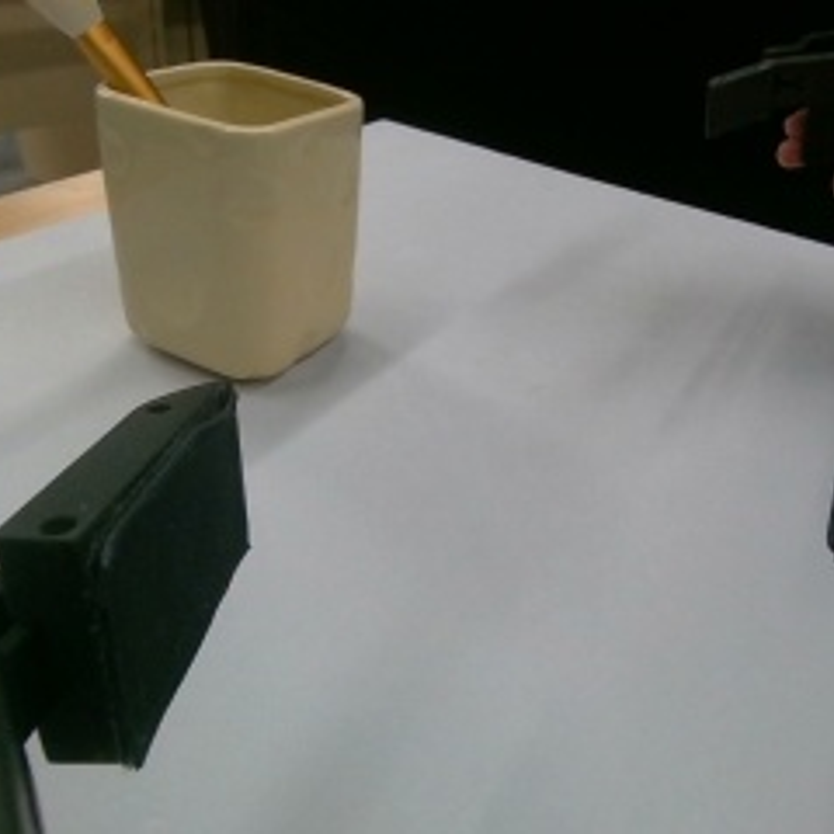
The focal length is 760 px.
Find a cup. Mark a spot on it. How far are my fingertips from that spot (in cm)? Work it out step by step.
Where the fingertips would meet: at (529, 430), depth ≈ 11.2 cm
Cup: at (234, 161), depth ≈ 26.6 cm
Ahead = object depth - fingertip depth = 26.6 - 11.2 = 15.4 cm
Right of the fingertips ≈ -9.0 cm
Down from the fingertips ≈ -9.3 cm
Distance = sqrt(ahead^2 + right^2 + down^2) = sqrt(15.4^2 + (-9.0)^2 + (-9.3)^2) = 20.1 cm
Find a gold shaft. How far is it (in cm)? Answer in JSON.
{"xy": [102, 43], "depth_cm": 27.1}
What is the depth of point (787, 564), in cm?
28.3
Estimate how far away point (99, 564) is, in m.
0.07
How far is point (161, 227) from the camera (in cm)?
29.2
